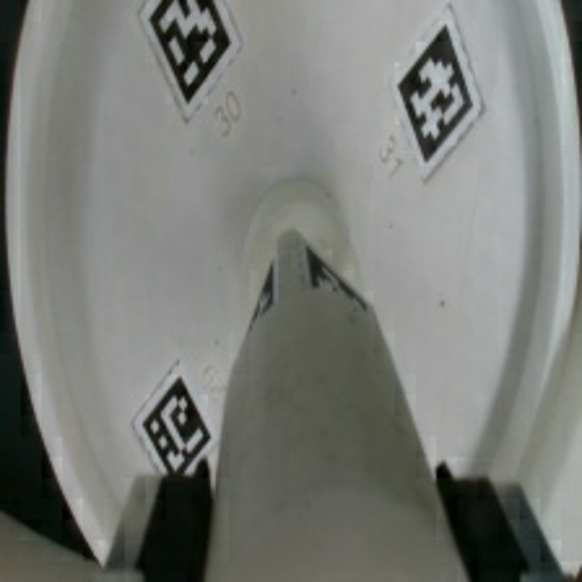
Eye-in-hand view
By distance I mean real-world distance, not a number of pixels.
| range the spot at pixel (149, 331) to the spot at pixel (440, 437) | 0.121m |
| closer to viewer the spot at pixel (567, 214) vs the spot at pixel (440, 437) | The spot at pixel (567, 214) |
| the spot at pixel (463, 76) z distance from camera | 0.148m |
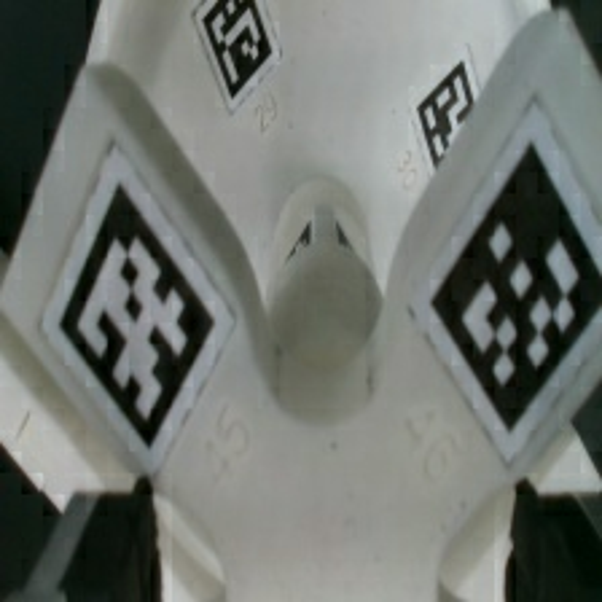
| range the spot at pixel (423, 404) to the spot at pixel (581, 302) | 0.028m |
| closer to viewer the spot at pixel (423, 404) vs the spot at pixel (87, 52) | The spot at pixel (423, 404) |
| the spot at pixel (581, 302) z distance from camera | 0.071m |
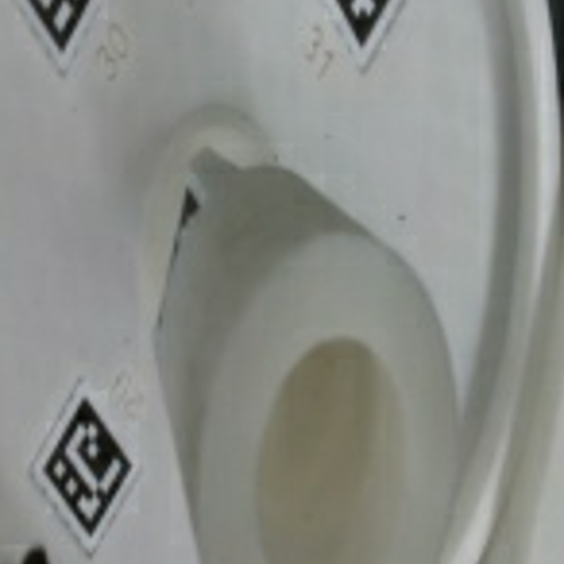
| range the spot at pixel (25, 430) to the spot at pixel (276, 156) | 0.092m |
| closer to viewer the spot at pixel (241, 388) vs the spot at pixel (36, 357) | The spot at pixel (241, 388) |
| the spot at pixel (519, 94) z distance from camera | 0.183m |
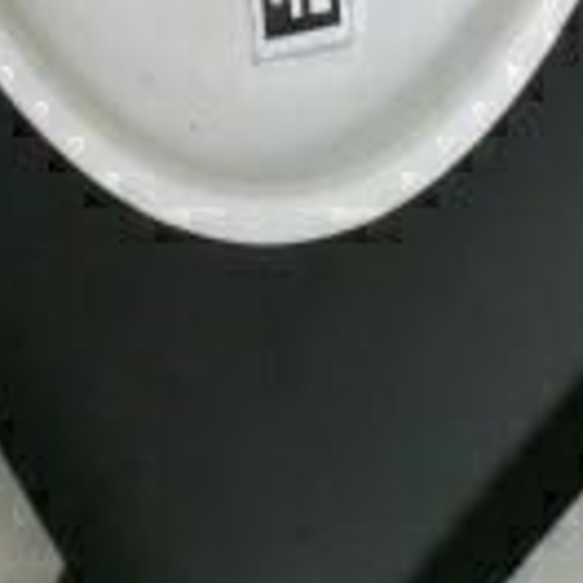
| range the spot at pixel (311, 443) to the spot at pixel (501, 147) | 0.071m |
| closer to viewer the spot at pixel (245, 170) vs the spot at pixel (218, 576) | The spot at pixel (245, 170) |
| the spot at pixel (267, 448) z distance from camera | 0.202m |
